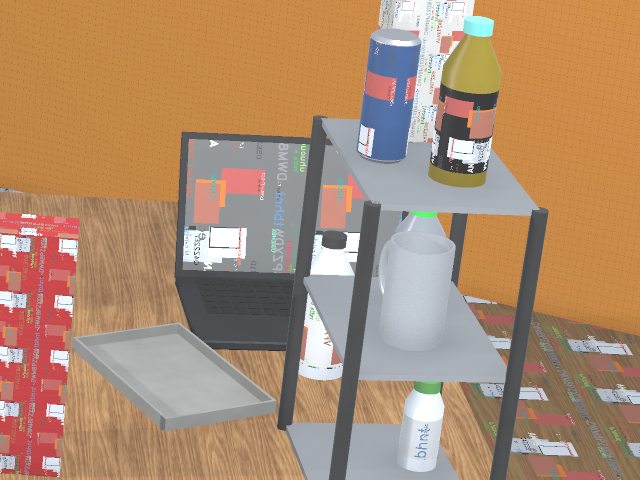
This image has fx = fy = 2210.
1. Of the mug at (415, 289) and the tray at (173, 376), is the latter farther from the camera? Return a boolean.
true
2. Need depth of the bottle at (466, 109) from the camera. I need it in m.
2.24
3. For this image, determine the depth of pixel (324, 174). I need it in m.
2.97
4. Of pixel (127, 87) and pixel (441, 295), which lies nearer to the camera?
pixel (441, 295)
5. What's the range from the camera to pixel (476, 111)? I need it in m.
2.24
